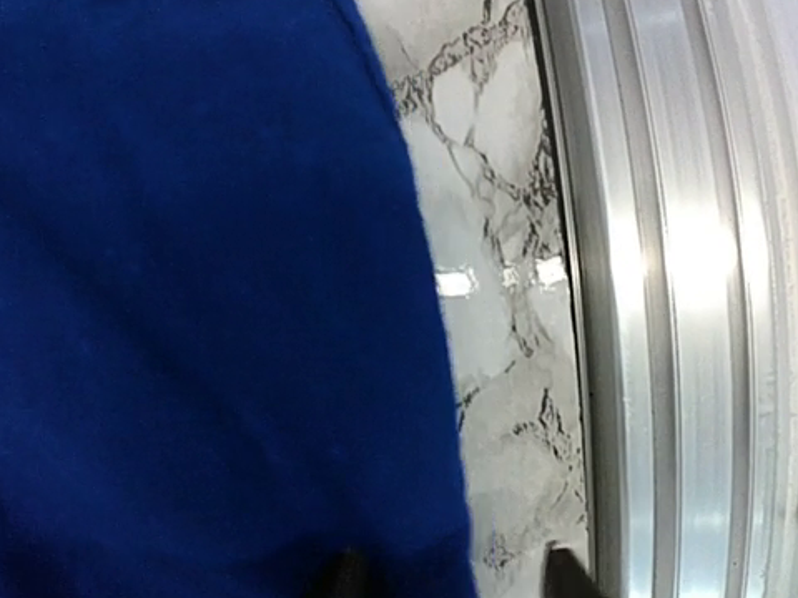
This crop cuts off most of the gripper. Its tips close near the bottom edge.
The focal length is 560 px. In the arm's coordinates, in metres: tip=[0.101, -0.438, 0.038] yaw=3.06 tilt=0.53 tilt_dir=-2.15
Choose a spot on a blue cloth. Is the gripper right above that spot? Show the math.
Blue cloth: pixel (182, 391)
Going straight down, the gripper lands at: (426, 530)
Gap right in the image: about -0.049 m
Gap up in the image: about 0.033 m
Image right, in the arm's axes = (cos(yaw), sin(yaw)) = (cos(3.06), sin(3.06)) = (-0.997, 0.082)
Image up, in the arm's axes = (-sin(yaw), cos(yaw)) = (-0.082, -0.997)
Move = gap right * image right + gap up * image up = -0.049 * (-0.997, 0.082) + 0.033 * (-0.082, -0.997) = (0.046, -0.037) m
New position = tip + move = (0.101, -0.438) + (0.046, -0.037) = (0.147, -0.475) m
Length of the move = sqrt(0.046^2 + (-0.037)^2) = 0.059 m
Lined up (within 0.02 m)? 0.059 >= 0.02, so no
